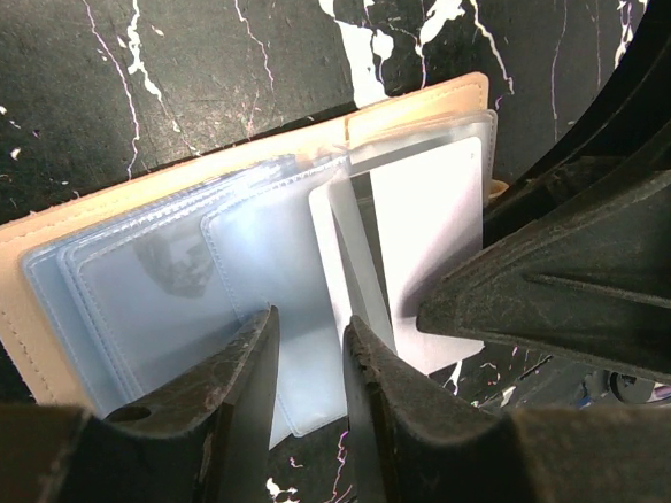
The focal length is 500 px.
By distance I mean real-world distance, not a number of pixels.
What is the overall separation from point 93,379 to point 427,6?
143mm

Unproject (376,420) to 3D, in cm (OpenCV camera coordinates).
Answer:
(0.6, 2.6, 7.4)

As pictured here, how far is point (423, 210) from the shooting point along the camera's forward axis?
152mm

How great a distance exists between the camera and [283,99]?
0.442ft

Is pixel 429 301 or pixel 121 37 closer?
pixel 121 37

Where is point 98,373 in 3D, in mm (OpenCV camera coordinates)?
(-62, 32, 126)

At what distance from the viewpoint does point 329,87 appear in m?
0.142

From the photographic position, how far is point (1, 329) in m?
0.113

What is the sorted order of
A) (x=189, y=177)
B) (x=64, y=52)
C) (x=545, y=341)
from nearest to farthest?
(x=64, y=52)
(x=189, y=177)
(x=545, y=341)

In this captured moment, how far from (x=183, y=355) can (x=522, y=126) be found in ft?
0.493

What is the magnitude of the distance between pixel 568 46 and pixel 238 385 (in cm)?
18.1

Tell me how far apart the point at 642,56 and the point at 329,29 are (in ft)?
0.309

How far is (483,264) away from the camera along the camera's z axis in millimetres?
145

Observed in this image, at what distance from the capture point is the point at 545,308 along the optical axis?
0.487 feet

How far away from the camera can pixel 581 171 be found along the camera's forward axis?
0.504 feet

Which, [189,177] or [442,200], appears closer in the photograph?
[189,177]

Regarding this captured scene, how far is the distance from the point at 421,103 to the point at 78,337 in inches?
4.63

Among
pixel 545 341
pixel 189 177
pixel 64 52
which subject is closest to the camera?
pixel 64 52

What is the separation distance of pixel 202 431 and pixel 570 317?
12.2 centimetres

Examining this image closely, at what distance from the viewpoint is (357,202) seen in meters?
0.143

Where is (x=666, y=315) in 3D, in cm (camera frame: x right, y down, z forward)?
(9.4, 1.8, 14.4)

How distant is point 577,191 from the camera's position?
155mm

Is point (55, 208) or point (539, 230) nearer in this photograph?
point (55, 208)
